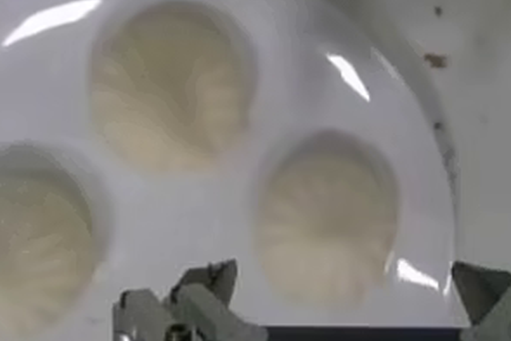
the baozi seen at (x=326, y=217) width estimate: 3.1 inches
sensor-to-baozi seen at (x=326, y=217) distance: 12.8 inches
